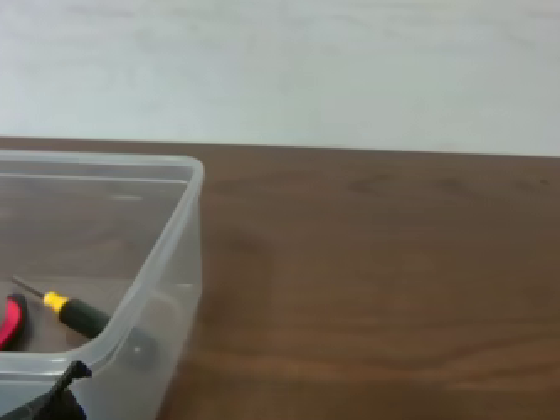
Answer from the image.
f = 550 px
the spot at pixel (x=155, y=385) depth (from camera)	12 in
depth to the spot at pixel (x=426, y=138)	23 in
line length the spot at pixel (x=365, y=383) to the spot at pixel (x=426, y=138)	14 in
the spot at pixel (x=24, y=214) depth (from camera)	15 in
